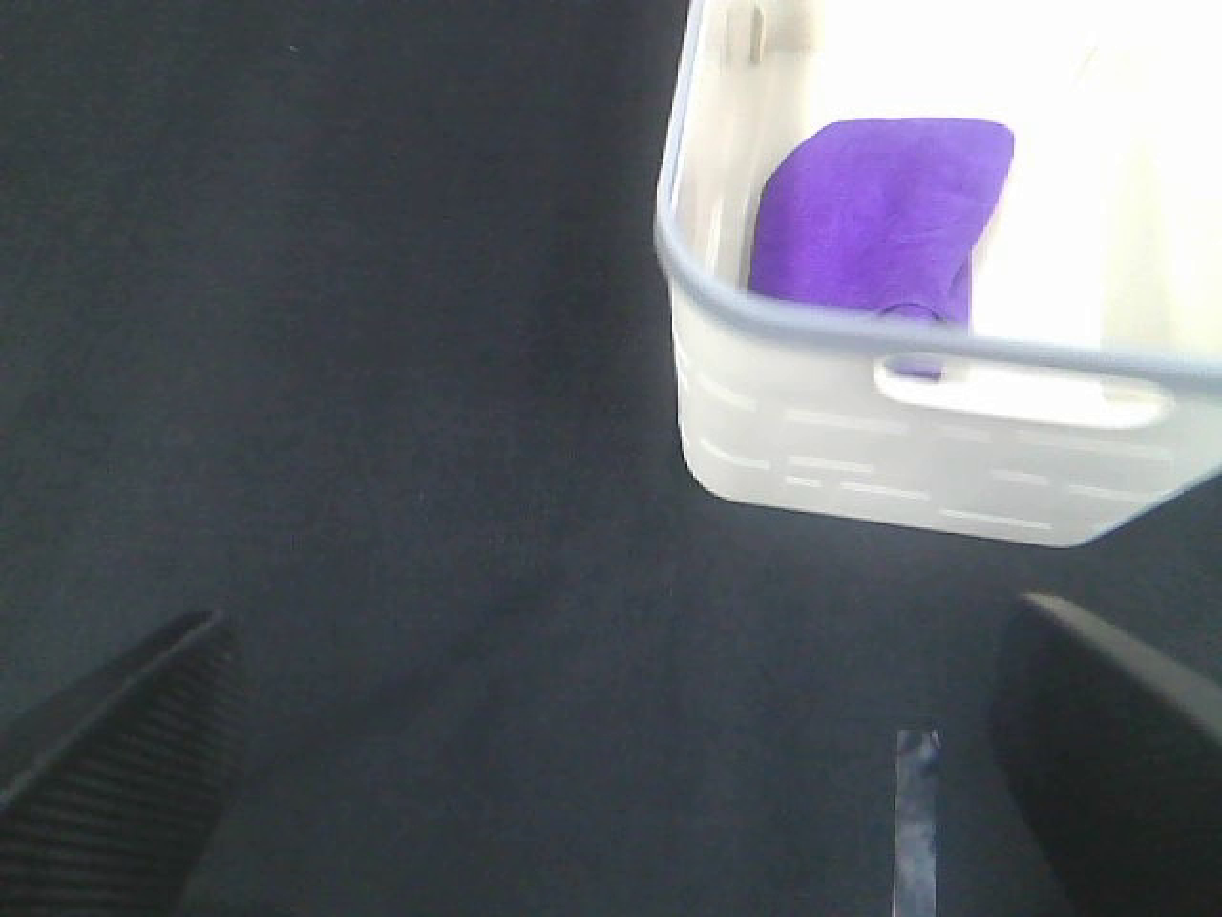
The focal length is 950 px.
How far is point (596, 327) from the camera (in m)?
0.522
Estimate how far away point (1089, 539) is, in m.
0.469
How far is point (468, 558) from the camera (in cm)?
46.7
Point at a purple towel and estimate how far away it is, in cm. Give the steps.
Location: (875, 211)
Endpoints: (762, 196), (983, 223)
Size in pixels = √((983 - 762)² + (223 - 196)²) = 223 px
Real size ≈ 11.8 cm
Distance from the camera = focal length · real size / size in pixels = 950 · 11.8 / 223 = 50.3 cm
